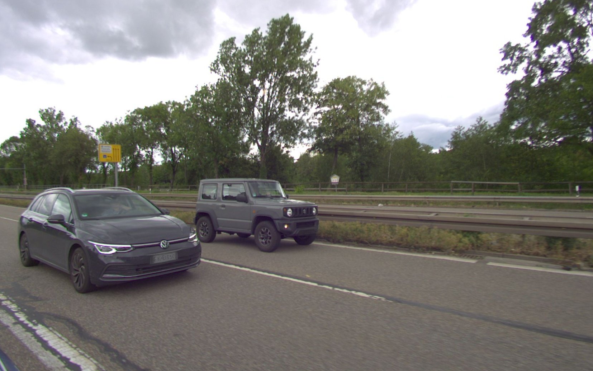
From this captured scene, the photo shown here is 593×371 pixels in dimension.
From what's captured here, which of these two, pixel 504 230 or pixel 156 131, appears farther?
pixel 156 131

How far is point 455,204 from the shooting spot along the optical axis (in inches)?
911

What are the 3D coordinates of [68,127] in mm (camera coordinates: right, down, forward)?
(-44931, -11023, 68293)

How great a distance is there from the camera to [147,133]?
167ft

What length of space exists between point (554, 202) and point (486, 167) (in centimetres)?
1388

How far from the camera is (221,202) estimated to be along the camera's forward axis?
360 inches

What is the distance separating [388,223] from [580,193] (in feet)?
70.5

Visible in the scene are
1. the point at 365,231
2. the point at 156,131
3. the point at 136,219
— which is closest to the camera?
the point at 136,219

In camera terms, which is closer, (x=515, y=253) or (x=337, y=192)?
(x=515, y=253)

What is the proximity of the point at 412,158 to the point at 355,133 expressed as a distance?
27.1ft

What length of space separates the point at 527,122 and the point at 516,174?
742 centimetres

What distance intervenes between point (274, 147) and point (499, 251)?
118 ft

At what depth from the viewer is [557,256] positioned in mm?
7072

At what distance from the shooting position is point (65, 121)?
6954cm

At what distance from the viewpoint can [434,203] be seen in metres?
24.1

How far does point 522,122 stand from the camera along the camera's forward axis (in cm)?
2695

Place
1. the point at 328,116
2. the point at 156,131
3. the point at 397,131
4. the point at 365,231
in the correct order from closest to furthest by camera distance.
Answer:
1. the point at 365,231
2. the point at 328,116
3. the point at 397,131
4. the point at 156,131

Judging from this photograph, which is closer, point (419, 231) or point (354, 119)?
point (419, 231)

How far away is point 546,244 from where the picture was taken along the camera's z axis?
7.77m

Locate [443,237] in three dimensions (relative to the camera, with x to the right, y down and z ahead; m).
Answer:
(3.41, 1.18, 8.49)

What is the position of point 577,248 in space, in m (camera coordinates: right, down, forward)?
(5.34, 1.17, 7.06)

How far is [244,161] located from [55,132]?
46.0m

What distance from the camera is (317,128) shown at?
1507 inches
